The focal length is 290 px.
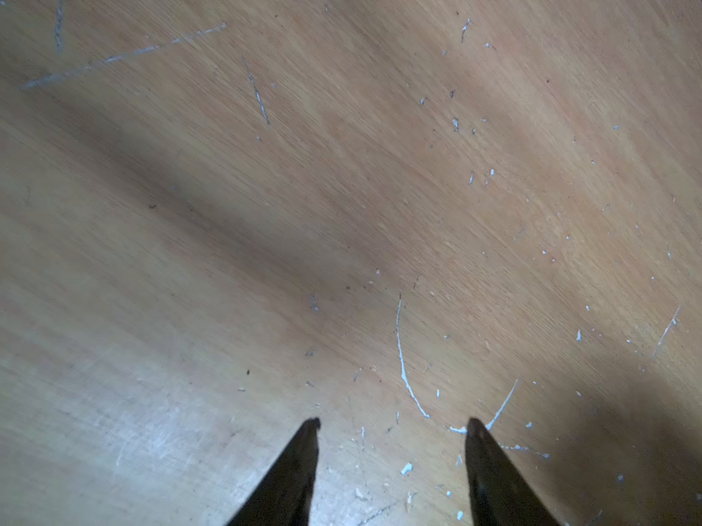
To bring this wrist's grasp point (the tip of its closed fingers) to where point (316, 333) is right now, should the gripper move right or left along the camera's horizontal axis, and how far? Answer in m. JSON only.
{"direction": "left", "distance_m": 0.028}

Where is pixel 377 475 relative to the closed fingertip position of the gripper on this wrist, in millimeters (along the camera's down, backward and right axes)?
(56, -63, 3)

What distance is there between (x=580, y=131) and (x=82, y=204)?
0.305m

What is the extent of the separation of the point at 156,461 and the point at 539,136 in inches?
11.03

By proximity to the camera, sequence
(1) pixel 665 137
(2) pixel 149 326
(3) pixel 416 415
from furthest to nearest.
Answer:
1. (1) pixel 665 137
2. (3) pixel 416 415
3. (2) pixel 149 326

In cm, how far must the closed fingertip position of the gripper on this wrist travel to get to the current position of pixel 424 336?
8.1

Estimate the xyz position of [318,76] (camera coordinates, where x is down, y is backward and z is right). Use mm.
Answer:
(-94, -163, -16)

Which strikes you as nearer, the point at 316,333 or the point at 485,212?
the point at 316,333

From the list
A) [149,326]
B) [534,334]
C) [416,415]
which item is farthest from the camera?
[534,334]

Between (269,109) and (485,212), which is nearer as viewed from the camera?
(269,109)

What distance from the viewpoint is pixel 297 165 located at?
0.158 m

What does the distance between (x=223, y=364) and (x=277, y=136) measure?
0.352 feet

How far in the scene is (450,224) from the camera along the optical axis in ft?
0.580

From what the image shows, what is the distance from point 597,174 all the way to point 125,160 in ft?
0.983

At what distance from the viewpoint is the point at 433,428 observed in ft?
0.545

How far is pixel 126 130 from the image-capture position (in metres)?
0.142

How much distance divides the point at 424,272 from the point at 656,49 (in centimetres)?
30.9

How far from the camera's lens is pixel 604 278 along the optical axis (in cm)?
20.6

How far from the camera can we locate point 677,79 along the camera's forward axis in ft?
0.801

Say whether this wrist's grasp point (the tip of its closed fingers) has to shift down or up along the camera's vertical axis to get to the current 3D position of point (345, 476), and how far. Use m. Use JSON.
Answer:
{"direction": "down", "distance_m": 0.053}

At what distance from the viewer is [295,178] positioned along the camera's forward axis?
15.7 cm

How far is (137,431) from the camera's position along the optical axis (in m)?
0.136

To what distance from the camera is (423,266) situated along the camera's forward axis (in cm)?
17.1

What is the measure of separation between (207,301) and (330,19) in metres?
0.155

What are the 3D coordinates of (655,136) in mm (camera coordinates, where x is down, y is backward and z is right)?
(-105, -231, 270)

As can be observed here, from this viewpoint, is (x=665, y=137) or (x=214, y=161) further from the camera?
(x=665, y=137)

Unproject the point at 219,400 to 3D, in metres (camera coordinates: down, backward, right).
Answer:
(0.059, -0.143, -0.059)
